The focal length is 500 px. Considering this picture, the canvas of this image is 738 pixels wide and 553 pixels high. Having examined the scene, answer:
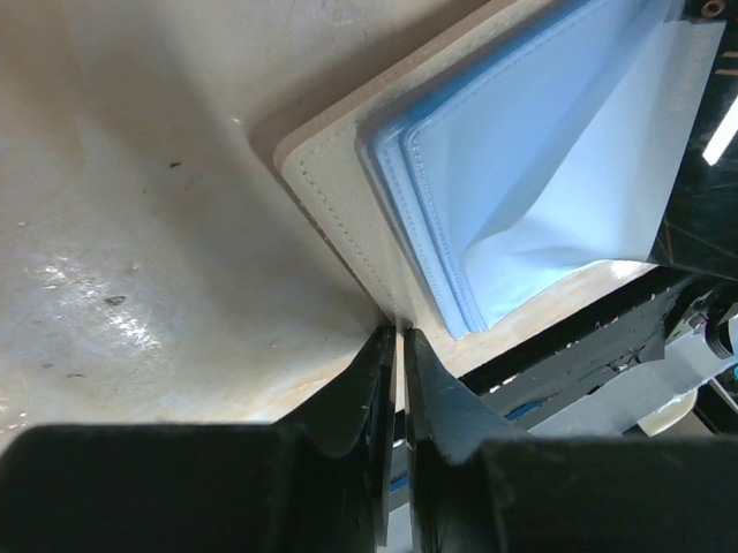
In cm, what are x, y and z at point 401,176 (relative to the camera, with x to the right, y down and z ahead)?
(0.6, -1.8, 9.2)

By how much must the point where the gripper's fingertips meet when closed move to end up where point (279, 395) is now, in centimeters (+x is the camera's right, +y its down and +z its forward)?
(-3.5, 1.6, 0.1)

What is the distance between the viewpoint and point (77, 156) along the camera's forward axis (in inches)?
2.75

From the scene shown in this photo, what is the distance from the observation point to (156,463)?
0.033 metres

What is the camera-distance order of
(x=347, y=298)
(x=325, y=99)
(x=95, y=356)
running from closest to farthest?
1. (x=325, y=99)
2. (x=95, y=356)
3. (x=347, y=298)

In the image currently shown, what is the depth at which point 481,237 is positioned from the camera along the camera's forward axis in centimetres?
11.4

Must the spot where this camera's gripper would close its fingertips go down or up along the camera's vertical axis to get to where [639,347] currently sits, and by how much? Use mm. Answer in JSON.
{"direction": "down", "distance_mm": 26}

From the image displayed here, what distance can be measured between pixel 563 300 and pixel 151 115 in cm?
17.2

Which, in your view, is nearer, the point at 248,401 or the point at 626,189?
the point at 626,189

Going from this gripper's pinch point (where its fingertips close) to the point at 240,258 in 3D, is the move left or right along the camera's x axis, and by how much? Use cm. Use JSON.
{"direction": "left", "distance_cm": 3.3}

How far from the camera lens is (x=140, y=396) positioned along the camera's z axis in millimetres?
118

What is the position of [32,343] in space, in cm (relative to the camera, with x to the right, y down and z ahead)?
(-6.0, 1.2, 9.1)

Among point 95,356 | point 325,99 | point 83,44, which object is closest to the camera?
point 83,44

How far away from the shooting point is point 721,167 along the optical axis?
94mm

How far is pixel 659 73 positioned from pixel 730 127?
0.057ft

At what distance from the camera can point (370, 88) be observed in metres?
0.080

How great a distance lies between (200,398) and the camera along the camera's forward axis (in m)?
0.131

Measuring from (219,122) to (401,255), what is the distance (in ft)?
0.176

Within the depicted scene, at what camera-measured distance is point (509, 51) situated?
0.080 meters

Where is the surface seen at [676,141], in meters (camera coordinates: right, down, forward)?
(0.061, -0.027, 0.094)

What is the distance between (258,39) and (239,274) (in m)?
0.048

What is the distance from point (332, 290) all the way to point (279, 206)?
0.107ft

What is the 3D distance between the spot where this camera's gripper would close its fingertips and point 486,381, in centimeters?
11.1

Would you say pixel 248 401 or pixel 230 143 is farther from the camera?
pixel 248 401

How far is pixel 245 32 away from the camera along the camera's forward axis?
0.067 metres

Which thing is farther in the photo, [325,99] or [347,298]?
[347,298]

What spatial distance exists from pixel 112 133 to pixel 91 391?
0.064 metres
